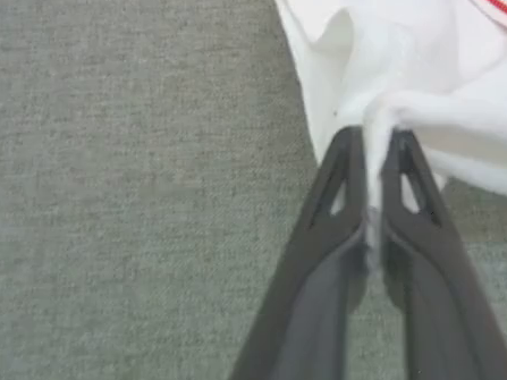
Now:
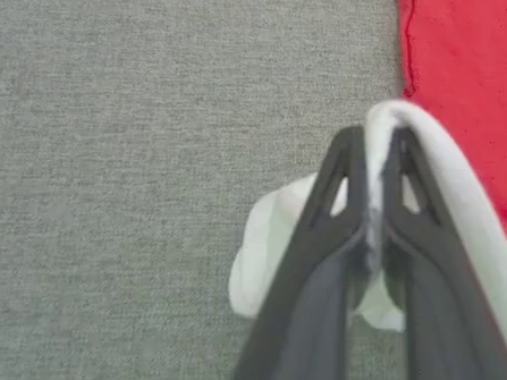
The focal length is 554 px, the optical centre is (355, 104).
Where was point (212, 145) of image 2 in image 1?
[200, 71]
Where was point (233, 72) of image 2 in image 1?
out of view
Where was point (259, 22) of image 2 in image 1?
out of view
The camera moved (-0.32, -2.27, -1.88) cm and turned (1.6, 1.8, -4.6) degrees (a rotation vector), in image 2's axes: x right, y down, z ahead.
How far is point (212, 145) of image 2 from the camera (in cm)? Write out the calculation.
In image 1: (200, 71)
Lens distortion: small
Without the rotation = (200, 71) rotated by (-1.6, -1.8, 4.6) degrees = (184, 73)
Parallax in y = 73 - 145 = -72 px
Pixels from centre = 73 - 104 = -31 px
Depth = (focal length × move down - pixels from centre × move ahead) / parallax = (554 × (-2.27) - (-31) × (-1.88)) / (-72) = (-1257.58 - 58.28) / (-72) = -1315.86 / (-72) = 18.3 cm
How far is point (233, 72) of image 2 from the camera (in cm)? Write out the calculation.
In image 1: out of view, so can't triangulate
Estimated depth ≈ 19.6 cm
